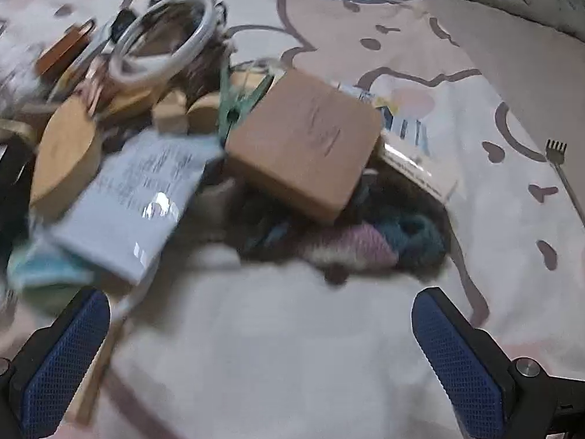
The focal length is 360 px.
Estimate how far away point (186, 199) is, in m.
0.16
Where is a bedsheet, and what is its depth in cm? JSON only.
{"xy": [270, 403], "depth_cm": 13.1}
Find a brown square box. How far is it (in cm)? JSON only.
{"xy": [306, 142], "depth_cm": 17.2}
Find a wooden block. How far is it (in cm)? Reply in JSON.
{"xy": [70, 147], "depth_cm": 15.5}
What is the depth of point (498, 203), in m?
0.21
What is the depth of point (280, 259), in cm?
18.0
